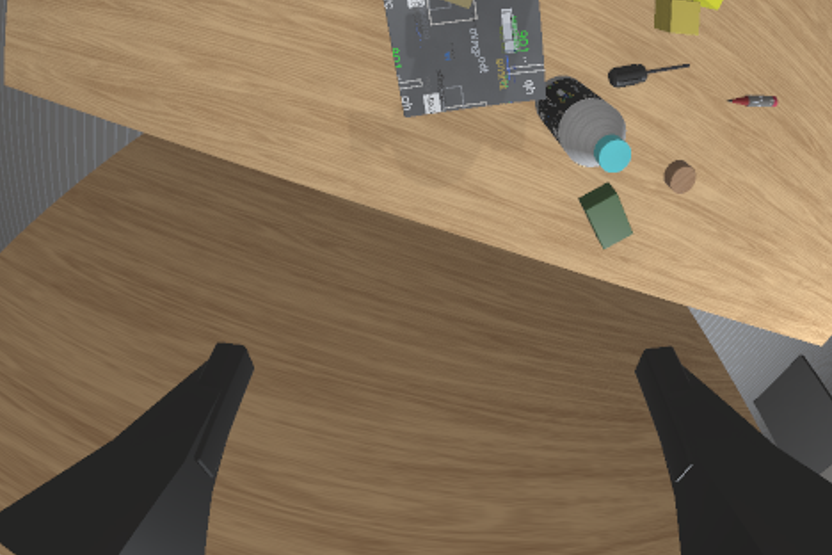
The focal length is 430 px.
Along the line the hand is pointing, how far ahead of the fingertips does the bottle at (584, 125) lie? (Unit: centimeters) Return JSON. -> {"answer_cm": 29}
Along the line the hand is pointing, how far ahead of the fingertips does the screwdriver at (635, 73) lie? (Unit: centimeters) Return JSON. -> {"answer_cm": 39}
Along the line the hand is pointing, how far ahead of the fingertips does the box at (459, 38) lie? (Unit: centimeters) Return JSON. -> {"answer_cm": 35}
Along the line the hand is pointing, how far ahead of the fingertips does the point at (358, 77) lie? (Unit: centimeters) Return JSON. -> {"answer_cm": 40}
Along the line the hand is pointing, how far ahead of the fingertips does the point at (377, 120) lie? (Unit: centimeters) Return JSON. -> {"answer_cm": 40}
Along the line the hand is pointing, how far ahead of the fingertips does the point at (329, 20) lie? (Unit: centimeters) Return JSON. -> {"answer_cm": 40}
